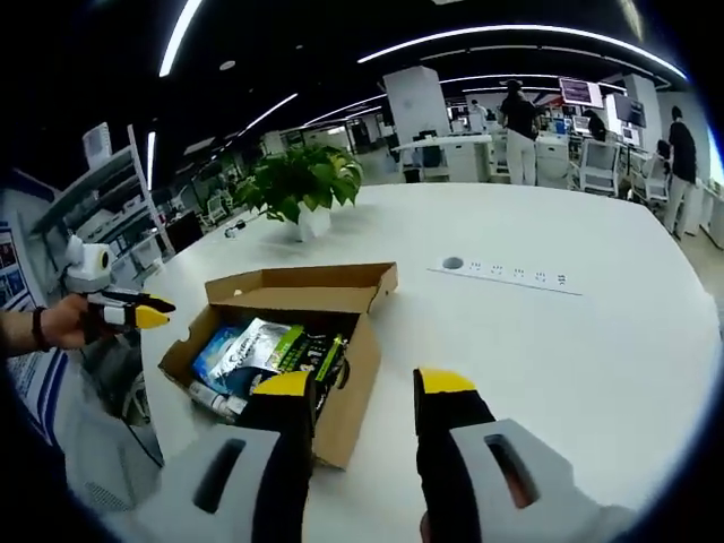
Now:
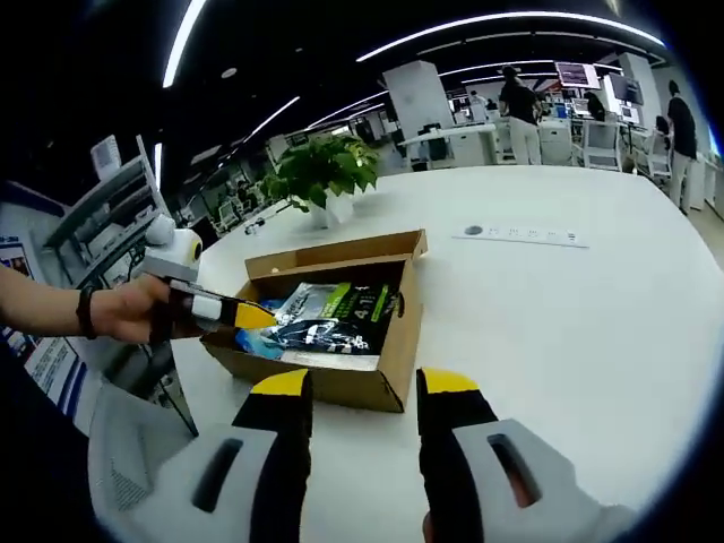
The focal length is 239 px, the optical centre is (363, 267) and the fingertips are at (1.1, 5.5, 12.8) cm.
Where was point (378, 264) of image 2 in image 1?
[331, 312]
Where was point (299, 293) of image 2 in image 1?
[251, 331]
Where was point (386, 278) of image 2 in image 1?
[339, 329]
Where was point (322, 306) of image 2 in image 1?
[271, 351]
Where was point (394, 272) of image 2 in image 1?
[347, 323]
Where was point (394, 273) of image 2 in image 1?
[347, 324]
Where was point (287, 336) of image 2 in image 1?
[232, 383]
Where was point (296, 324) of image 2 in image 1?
[243, 369]
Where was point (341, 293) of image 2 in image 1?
[291, 339]
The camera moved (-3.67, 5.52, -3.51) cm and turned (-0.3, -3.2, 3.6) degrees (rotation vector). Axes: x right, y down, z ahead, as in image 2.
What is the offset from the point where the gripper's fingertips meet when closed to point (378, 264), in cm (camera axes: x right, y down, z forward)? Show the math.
Same point in image 1: (331, 312)
Lens distortion: small
Without the rotation = (331, 312) rotated by (0.3, 3.2, -3.6) degrees = (347, 312)
Disparity in y = 312 - 264 = 48 px
Pixels from centre = 312 - 267 = 45 px
Depth = (focal length * move down - pixels from centre * move ahead) / disparity = (239 * 5.52 - 45 * (-3.51)) / 48 = (1319.28 - (-157.95)) / 48 = 1477.23 / 48 = 30.8 cm
Right of the camera = (x - centre x) * depth / focal length = (378 - 363) * 30.8 / 239 = 1.9 cm
Down from the camera = (y - centre y) * depth / focal length = (264 - 267) * 30.8 / 239 = -0.4 cm
From the fingertips = (right, down, depth) - fingertips = (1.9, -0.4, 30.8) - (1.1, 5.5, 12.8) = (0.8, -5.9, 18.0) cm
Would the fingertips close on that exact spot? no
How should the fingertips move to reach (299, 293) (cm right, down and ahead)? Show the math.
Same point in image 1: (251, 331)
Lens distortion: too large to triangulate
Depth ≈ 33.1 cm
Right of the camera ≈ -9.1 cm
Down from the camera ≈ 3.8 cm
From the fingertips = (right, down, depth) - fingertips = (-9.1, 3.8, 33.1) - (1.1, 5.5, 12.8) = (-10.2, -1.7, 20.3) cm
Would the fingertips close on that exact spot? no
